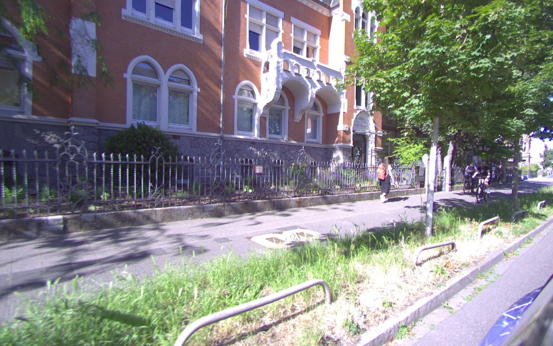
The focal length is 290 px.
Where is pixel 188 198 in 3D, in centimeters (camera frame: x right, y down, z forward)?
(-229, 64, 768)

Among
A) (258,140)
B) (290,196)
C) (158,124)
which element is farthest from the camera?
(258,140)

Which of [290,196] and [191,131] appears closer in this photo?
[290,196]

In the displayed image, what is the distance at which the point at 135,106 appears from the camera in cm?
1188

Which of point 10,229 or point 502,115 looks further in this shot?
point 502,115

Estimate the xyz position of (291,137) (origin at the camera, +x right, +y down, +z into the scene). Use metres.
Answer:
(0.87, -1.94, 16.78)

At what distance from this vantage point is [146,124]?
11786mm

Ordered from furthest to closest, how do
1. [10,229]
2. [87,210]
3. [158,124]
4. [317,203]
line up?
[158,124], [317,203], [87,210], [10,229]

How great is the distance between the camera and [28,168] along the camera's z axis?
9.32 metres

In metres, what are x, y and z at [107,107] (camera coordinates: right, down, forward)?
(-6.20, -2.33, 10.77)

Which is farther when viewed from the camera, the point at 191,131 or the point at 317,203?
the point at 191,131

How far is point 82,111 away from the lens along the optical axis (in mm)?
9715

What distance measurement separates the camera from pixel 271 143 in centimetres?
1580

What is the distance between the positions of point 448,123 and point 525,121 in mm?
4168

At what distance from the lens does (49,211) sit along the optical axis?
5.17 metres

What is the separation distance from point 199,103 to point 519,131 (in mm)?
11625

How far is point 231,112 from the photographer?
1417cm

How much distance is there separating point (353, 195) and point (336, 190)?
637 mm

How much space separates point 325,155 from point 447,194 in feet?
23.1

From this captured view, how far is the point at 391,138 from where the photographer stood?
21.4 metres

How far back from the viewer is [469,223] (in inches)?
262

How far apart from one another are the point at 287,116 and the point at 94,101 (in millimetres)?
9467

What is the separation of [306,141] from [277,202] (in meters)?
9.64
